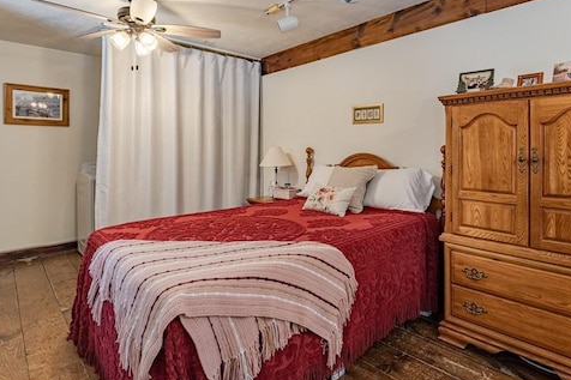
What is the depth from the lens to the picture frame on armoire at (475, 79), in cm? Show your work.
Edge pixels: (457, 83), (494, 78)
Physical span across the line of sight ≈ 28.2 cm
Span in the image = √((494 - 457)² + (83 - 78)²) = 37 px
Focal length ≈ 340 px
Depth = focal length × physical span / span in the image = 340 × 28.2 / 37 = 259.1 cm
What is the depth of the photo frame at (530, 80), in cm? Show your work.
Edge pixels: (516, 81), (543, 77)
Physical span across the line of sight ≈ 18.1 cm
Span in the image = √((543 - 516)² + (81 - 77)²) = 27 px
Depth = focal length × physical span / span in the image = 340 × 18.1 / 27 = 227.9 cm
